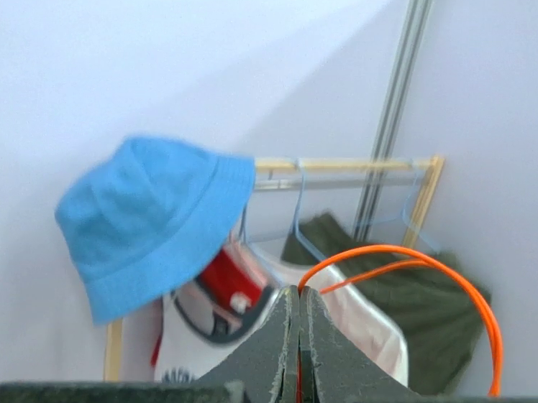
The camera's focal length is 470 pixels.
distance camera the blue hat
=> 503 mm
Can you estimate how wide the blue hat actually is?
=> 166 mm
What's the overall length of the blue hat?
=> 241 mm
